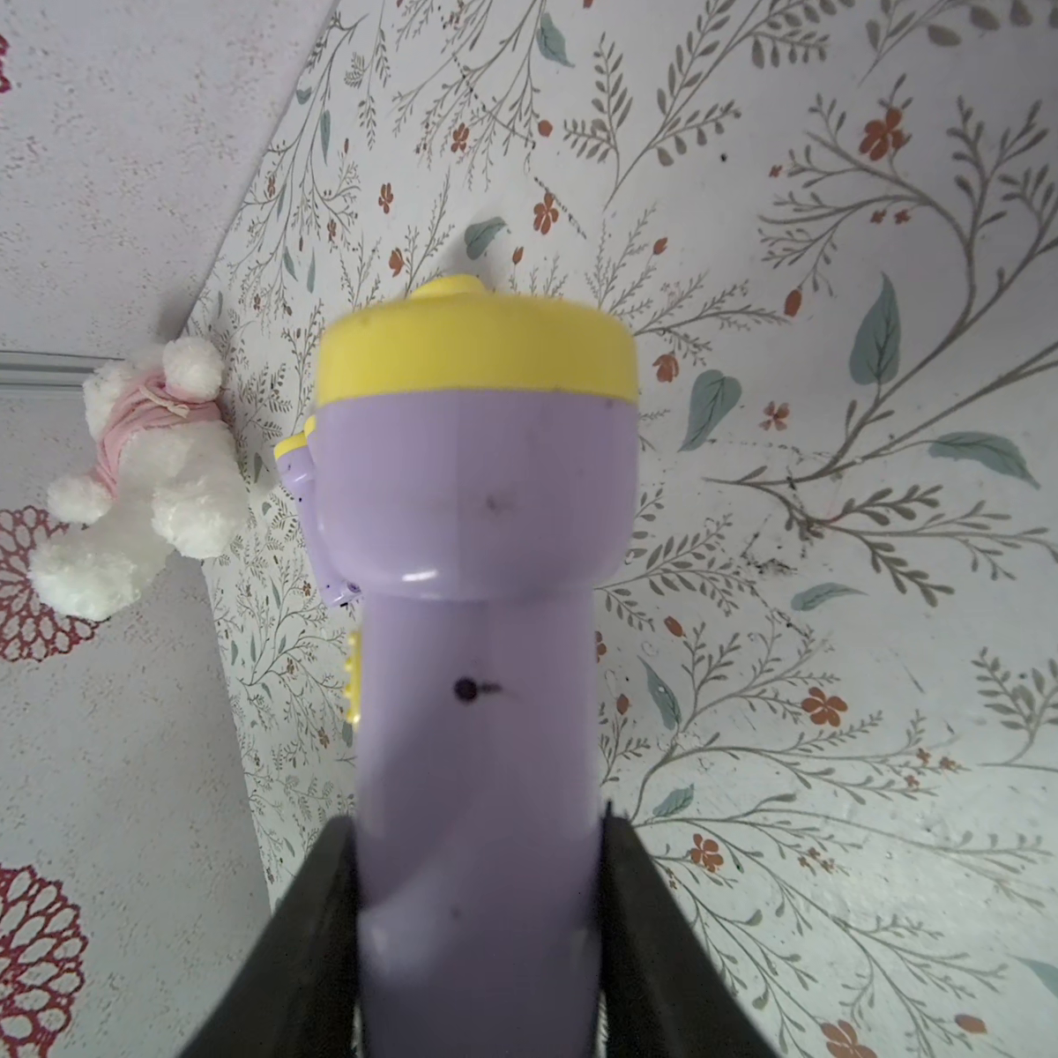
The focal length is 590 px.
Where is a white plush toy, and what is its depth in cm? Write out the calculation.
Position in the image: (164, 497)
Edge pixels: (120, 609), (190, 337)
Size in pixels = sqrt((190 - 120)^2 + (609 - 337)^2) = 281 px
Physical size: about 23.8 cm
Depth = focal length * physical size / size in pixels = 590 * 23.8 / 281 = 50.0 cm
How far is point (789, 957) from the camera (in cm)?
24.0
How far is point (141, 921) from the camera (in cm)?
66.0
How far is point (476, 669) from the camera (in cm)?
7.5
